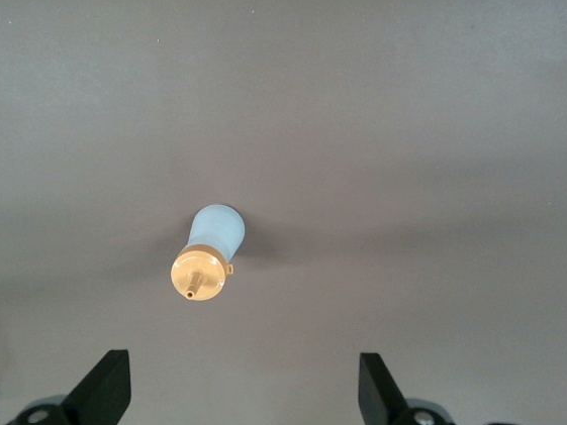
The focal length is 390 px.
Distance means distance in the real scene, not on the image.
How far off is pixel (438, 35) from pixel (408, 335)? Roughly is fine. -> 408 mm
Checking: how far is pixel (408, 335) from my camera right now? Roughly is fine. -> 577 mm
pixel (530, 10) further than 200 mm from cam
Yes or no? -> yes
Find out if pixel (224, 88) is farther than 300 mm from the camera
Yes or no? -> yes
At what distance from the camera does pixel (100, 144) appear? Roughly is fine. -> 495 mm
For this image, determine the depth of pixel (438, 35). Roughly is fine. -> 473 mm
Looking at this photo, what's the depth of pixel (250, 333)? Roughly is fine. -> 570 mm
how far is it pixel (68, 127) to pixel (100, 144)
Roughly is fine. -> 45 mm
